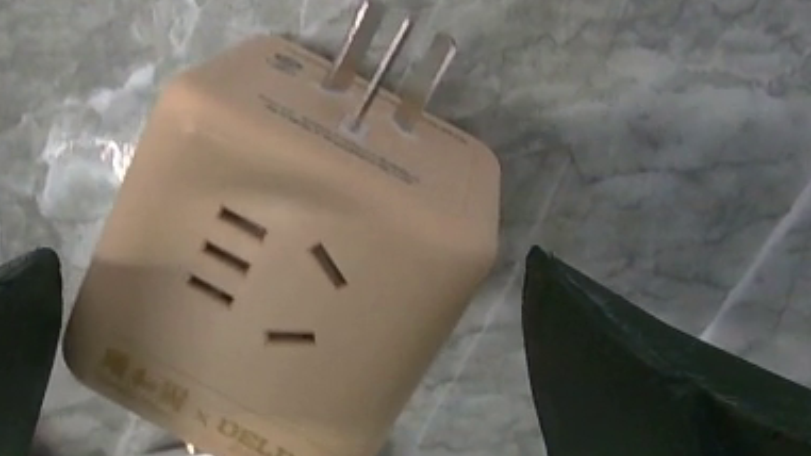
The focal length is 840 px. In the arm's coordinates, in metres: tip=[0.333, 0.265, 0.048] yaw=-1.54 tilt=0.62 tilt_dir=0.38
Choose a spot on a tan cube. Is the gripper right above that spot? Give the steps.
Tan cube: at (258, 303)
Spot straight below the gripper: (285, 274)
Gap right in the image ≈ 0.002 m
Gap up in the image ≈ 0.005 m, after correcting for the viewing angle (in raw pixels, the point is below the landing spot)
Image right, in the arm's axes = (cos(yaw), sin(yaw)) = (cos(-1.54), sin(-1.54)) = (0.031, -1.000)
Image up, in the arm's axes = (-sin(yaw), cos(yaw)) = (1.000, 0.031)
Move = gap right × image right + gap up × image up = 0.002 × (0.031, -1.000) + 0.005 × (1.000, 0.031) = (0.005, -0.002) m
New position = tip + move = (0.333, 0.265) + (0.005, -0.002) = (0.338, 0.263) m
Distance to move = √(0.005² + (-0.002)²) = 0.005 m
Lined up (within 0.02 m)? 0.005 < 0.02, so yes
